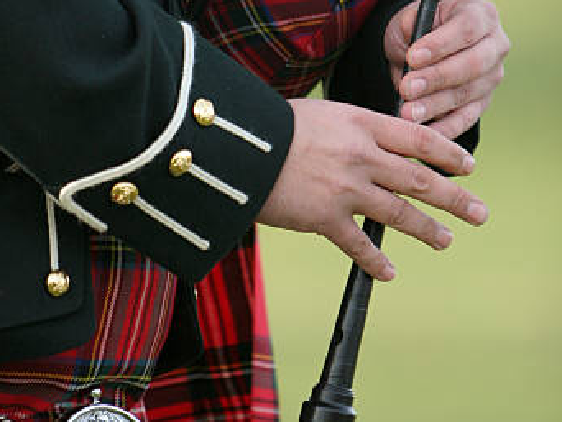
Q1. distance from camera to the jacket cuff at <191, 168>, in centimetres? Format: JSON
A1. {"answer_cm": 153.3}

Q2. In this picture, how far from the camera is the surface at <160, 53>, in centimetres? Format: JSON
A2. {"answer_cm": 152.1}

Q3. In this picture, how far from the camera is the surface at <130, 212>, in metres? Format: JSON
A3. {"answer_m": 1.537}

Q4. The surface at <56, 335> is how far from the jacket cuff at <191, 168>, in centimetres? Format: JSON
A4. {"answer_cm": 16.0}

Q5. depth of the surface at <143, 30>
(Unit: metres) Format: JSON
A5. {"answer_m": 1.515}

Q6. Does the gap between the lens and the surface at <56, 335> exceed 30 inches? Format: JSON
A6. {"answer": true}

